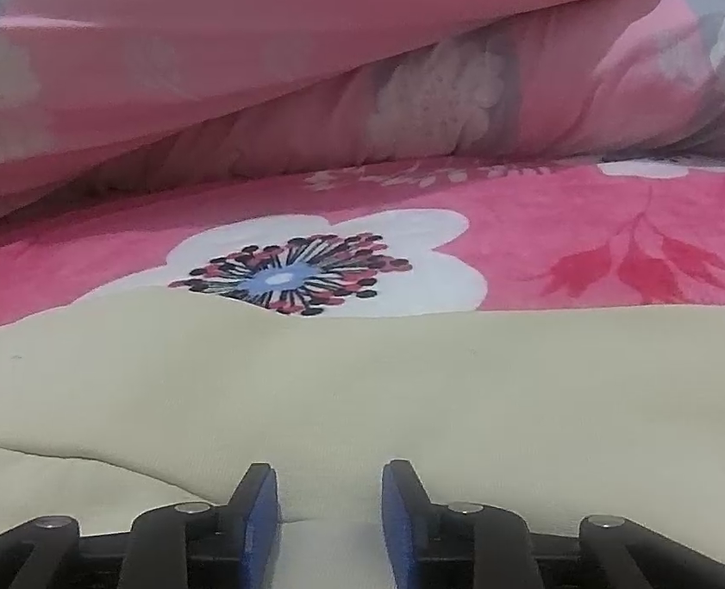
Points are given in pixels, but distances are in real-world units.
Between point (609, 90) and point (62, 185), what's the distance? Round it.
Estimated: 19 inches.
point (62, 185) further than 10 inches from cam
yes
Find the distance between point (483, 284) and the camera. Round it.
That's 13 inches.
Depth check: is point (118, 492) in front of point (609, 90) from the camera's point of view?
yes
